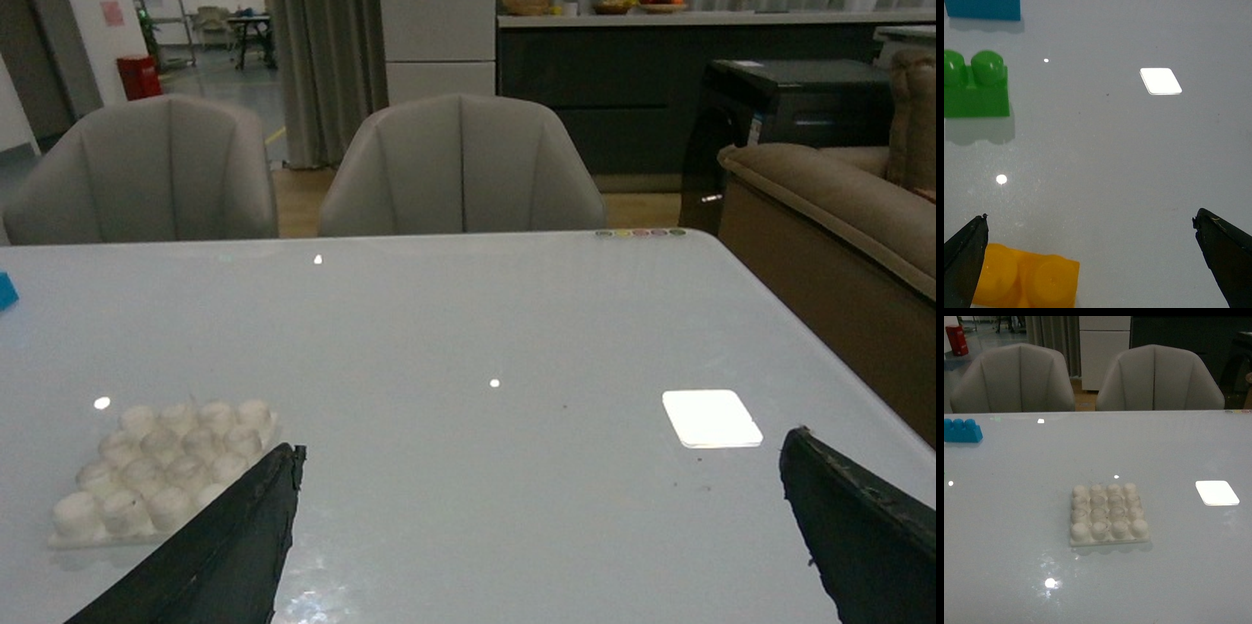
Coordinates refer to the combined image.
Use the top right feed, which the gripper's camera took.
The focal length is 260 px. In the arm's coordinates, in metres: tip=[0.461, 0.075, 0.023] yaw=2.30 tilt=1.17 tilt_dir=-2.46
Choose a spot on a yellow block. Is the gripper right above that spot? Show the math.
Yellow block: at (1026, 282)
Where the gripper would land: (1053, 272)
Offset right in the image ≈ -0.020 m
Offset up in the image ≈ -0.017 m
Image right, in the arm's axes = (cos(yaw), sin(yaw)) = (cos(2.30), sin(2.30)) = (-0.666, 0.746)
Image up, in the arm's axes = (-sin(yaw), cos(yaw)) = (-0.746, -0.666)
Move = offset right × image right + offset up × image up = -0.020 × (-0.666, 0.746) + (-0.017) × (-0.746, -0.666) = (0.026, -0.004) m
Goal = tip + move = (0.461, 0.075) + (0.026, -0.004) = (0.487, 0.071) m
Distance to move = √(0.026² + (-0.004)²) = 0.026 m
Lined up (within 0.02 m)? 0.026 ≥ 0.02, so no
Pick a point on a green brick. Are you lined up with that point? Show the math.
Green brick: at (970, 86)
Where the gripper would land: (1053, 272)
Offset right in the image ≈ -0.081 m
Offset up in the image ≈ 0.136 m
Image right, in the arm's axes = (cos(yaw), sin(yaw)) = (cos(2.30), sin(2.30)) = (-0.666, 0.746)
Image up, in the arm's axes = (-sin(yaw), cos(yaw)) = (-0.746, -0.666)
Move = offset right × image right + offset up × image up = -0.081 × (-0.666, 0.746) + 0.136 × (-0.746, -0.666) = (-0.048, -0.151) m
Goal = tip + move = (0.461, 0.075) + (-0.048, -0.151) = (0.413, -0.076) m
Distance to move = √((-0.048)² + (-0.151)²) = 0.158 m
Lined up (within 0.02 m)? 0.158 ≥ 0.02, so no
